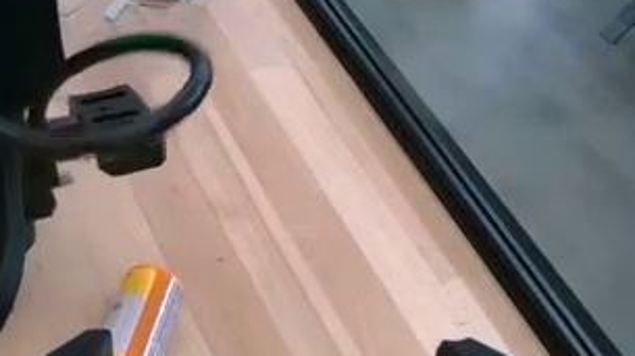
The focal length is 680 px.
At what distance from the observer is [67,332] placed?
1.118 ft

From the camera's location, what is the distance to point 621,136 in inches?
103.00

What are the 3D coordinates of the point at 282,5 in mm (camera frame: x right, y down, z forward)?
(-35, -154, 629)

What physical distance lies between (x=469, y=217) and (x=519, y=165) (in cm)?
176.9

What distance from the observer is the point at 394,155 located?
1.846 ft

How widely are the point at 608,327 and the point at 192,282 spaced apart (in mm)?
1778

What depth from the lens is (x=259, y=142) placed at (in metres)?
0.502

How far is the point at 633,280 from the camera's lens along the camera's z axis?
210.6cm

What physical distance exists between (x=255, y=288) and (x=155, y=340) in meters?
0.101

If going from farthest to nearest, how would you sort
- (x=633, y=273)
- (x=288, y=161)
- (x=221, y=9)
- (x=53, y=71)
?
(x=633, y=273) → (x=221, y=9) → (x=288, y=161) → (x=53, y=71)

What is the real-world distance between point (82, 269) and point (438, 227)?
27.5cm

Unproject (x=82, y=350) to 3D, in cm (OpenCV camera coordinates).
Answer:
(-3.3, 2.4, 8.9)

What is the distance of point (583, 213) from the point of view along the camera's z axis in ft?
7.266

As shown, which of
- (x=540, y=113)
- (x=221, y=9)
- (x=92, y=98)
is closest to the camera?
(x=92, y=98)

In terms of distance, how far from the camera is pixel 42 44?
19.1cm

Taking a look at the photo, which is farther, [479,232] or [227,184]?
[479,232]

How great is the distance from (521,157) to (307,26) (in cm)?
176.0

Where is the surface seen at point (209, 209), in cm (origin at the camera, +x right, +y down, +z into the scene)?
(-7.2, 2.0, 44.0)

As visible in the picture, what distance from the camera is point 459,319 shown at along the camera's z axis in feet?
1.570

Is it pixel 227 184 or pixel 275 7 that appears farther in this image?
pixel 275 7

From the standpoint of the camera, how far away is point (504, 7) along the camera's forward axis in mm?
2895

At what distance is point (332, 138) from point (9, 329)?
294mm

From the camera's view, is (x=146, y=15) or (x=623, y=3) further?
(x=623, y=3)
